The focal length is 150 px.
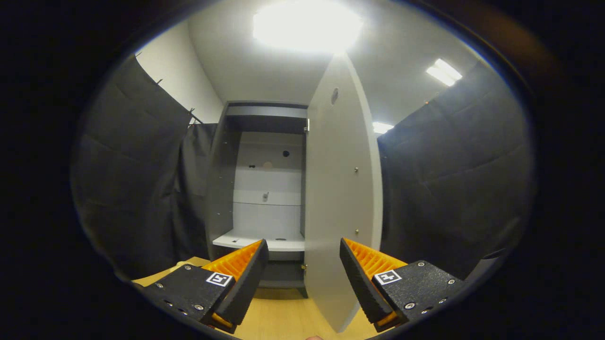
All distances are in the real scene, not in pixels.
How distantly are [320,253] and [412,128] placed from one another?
1126mm

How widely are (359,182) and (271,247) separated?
419 mm

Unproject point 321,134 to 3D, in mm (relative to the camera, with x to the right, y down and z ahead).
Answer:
(41, -130, 404)

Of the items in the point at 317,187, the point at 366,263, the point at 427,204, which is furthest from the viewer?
the point at 427,204

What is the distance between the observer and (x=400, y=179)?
0.994m

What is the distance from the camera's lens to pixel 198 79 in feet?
4.086

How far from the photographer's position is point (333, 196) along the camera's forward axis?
29.7 centimetres

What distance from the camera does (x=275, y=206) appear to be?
747mm

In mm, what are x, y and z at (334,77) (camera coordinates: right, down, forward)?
(72, -288, 313)

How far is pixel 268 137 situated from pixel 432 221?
1130 mm

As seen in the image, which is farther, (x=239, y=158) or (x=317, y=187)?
(x=239, y=158)

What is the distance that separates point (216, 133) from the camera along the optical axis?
482mm

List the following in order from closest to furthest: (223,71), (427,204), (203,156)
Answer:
1. (427,204)
2. (203,156)
3. (223,71)

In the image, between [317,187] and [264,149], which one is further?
[264,149]

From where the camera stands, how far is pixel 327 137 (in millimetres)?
359

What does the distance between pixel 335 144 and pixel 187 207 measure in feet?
3.697

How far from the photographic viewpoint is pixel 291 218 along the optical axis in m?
0.746

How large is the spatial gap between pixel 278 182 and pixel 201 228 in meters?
0.705

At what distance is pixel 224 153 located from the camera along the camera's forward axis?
0.578 meters

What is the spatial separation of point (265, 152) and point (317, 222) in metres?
0.576

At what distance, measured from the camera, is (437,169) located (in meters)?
0.678

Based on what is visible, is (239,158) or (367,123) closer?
(367,123)

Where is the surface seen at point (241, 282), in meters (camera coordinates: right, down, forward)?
(-0.041, 0.077, 0.069)
